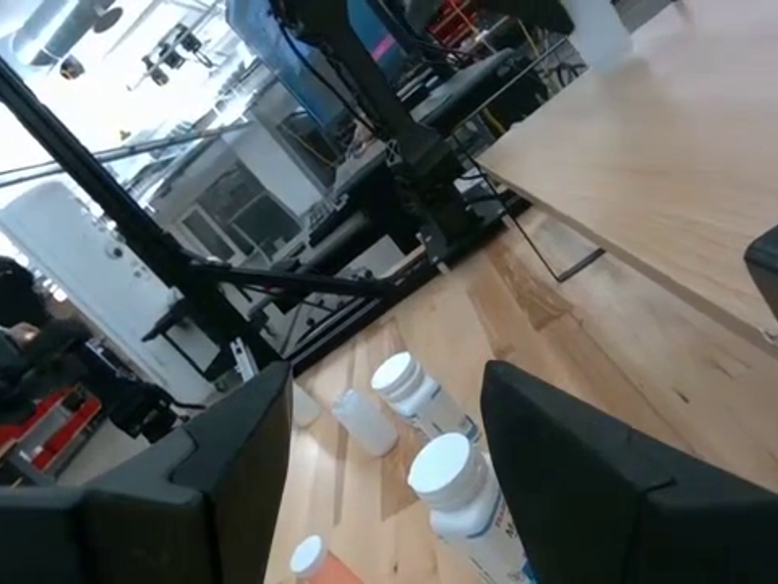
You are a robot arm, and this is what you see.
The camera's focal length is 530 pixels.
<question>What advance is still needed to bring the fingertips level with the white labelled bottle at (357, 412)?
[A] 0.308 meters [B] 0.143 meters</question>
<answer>[A]</answer>
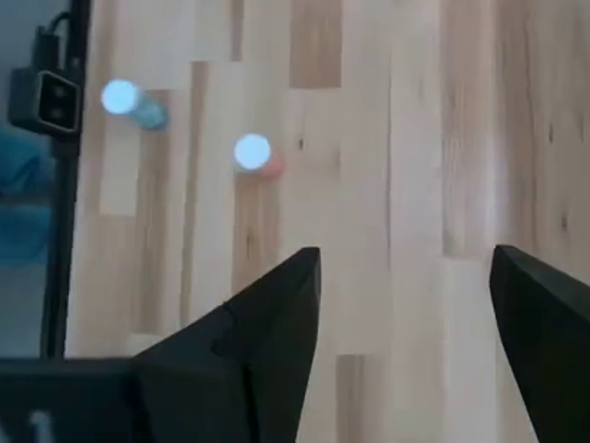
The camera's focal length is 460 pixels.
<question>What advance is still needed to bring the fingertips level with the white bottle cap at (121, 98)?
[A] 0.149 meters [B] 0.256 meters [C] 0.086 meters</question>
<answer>[B]</answer>
